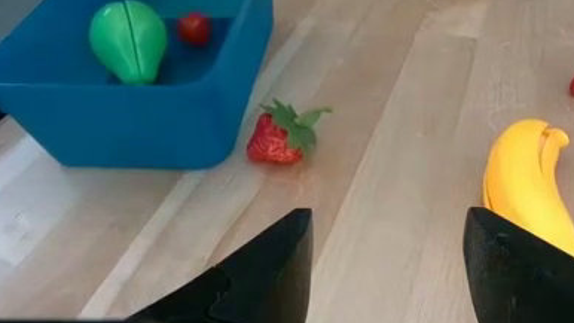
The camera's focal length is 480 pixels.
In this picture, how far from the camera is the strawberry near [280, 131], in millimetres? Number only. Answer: 260
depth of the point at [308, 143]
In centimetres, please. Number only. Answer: 27.0
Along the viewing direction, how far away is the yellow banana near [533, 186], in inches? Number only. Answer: 8.1
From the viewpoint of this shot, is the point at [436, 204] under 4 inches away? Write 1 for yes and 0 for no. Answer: 0
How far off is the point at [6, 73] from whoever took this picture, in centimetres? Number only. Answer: 27.4
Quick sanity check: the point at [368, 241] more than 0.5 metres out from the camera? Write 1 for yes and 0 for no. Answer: 0
